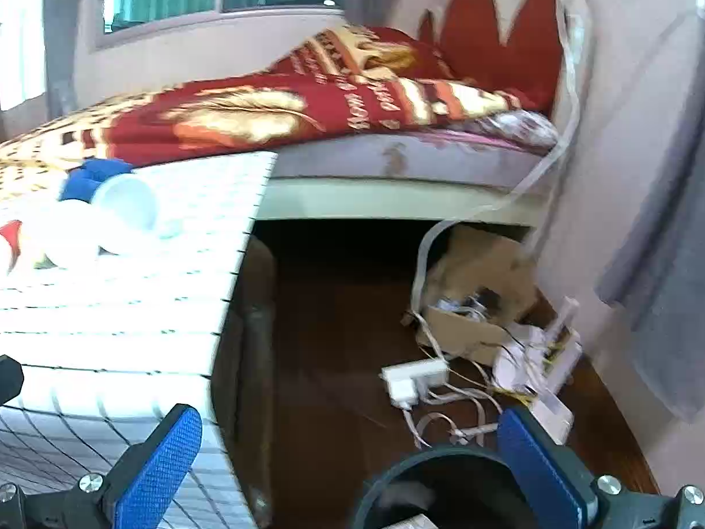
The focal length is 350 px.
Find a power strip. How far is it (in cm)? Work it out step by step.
Pixel: (414, 373)
Endpoints: (413, 361), (420, 402)
Span in the image = sqrt((420 - 413)**2 + (402 - 361)**2) = 42 px
True span ~ 8.8 cm
Distance = focal length * true span / span in the image = 350 * 8.8 / 42 = 73.3 cm
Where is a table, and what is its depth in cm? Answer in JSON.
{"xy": [84, 311], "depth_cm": 24.7}
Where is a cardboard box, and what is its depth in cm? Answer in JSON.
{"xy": [477, 281], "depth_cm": 96.4}
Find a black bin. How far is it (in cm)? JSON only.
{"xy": [472, 489], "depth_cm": 41.6}
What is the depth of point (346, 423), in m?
0.680
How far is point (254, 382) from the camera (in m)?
0.631
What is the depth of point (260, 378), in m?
0.641
